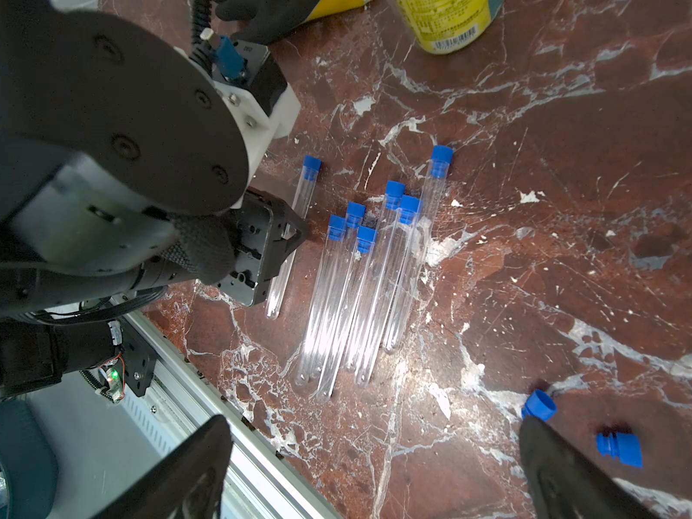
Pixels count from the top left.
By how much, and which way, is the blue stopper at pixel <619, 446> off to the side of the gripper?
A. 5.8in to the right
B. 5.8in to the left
A.
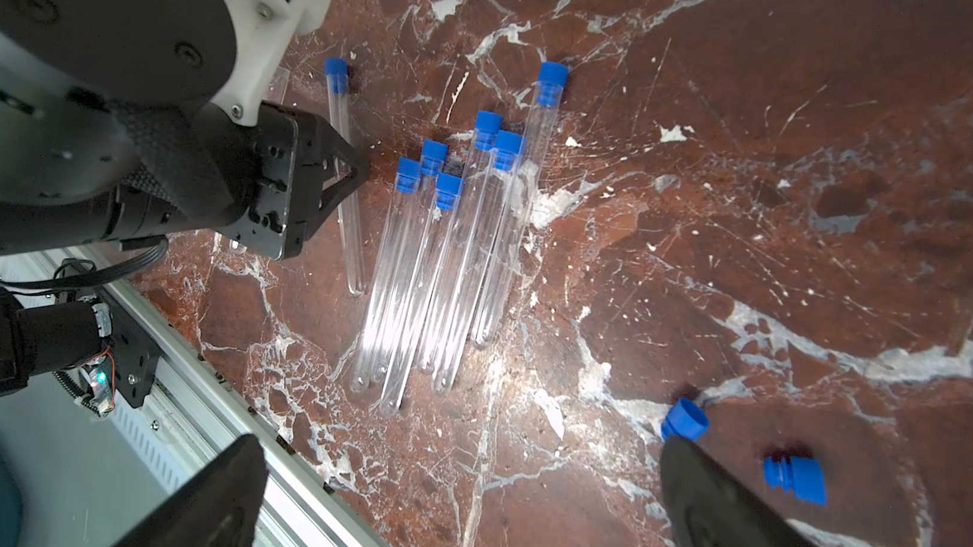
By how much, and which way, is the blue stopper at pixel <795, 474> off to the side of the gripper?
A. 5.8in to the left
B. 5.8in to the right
B.
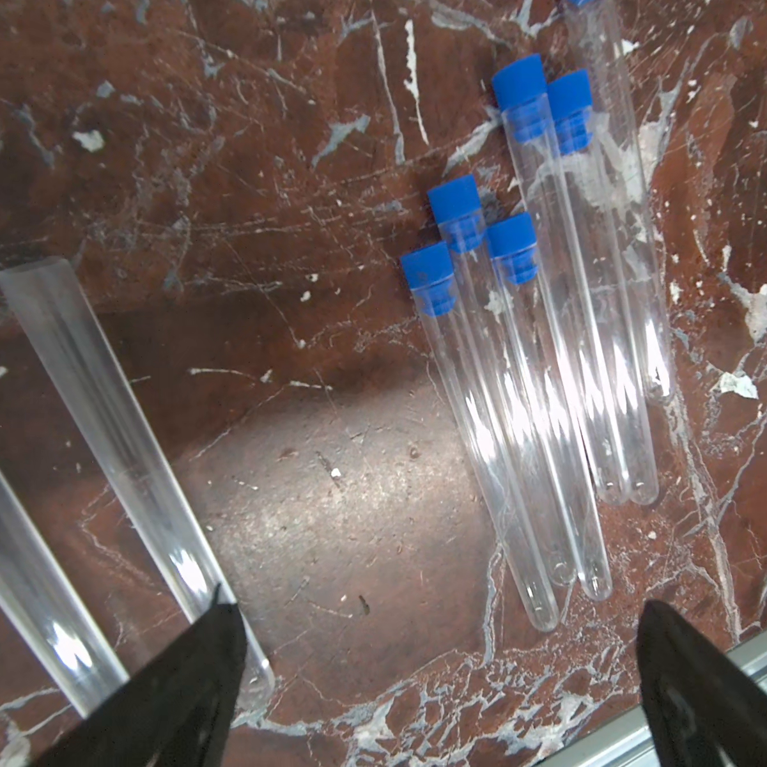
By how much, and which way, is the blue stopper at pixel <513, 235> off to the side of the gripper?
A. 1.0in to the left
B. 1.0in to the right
B.
